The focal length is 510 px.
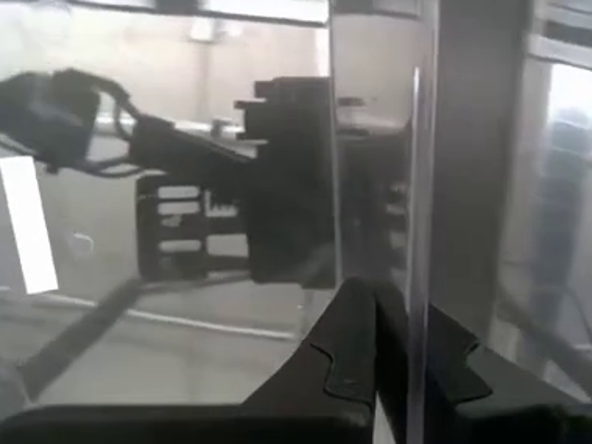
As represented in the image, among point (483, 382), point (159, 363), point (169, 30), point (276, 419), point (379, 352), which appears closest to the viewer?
point (276, 419)

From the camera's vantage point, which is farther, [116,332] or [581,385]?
[581,385]

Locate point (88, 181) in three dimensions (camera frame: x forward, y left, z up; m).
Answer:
(0.162, 0.065, 0.013)

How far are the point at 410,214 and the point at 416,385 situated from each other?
109 mm

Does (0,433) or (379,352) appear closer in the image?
(0,433)

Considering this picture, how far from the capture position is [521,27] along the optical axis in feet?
0.535

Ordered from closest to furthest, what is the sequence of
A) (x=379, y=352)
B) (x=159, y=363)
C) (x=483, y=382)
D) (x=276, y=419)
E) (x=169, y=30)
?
(x=276, y=419)
(x=483, y=382)
(x=379, y=352)
(x=169, y=30)
(x=159, y=363)

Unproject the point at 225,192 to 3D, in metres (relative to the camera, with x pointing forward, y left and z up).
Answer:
(0.166, 0.023, 0.010)

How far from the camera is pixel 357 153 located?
16.7cm

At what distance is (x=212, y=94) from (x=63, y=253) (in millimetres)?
70

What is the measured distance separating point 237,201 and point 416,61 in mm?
74

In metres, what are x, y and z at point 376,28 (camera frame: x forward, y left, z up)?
(0.159, -0.026, 0.062)

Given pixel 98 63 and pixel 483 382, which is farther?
pixel 98 63

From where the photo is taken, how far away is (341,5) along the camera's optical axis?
0.157m

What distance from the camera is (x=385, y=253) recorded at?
0.573 feet

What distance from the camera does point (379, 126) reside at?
16.6cm

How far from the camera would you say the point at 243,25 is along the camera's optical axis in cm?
15.6

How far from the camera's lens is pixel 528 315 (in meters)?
0.185

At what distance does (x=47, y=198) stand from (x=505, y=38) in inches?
6.19

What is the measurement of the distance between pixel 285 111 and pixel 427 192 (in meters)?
0.056

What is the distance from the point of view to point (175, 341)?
0.573 feet

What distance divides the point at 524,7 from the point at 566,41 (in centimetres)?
1.9

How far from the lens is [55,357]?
6.79 inches
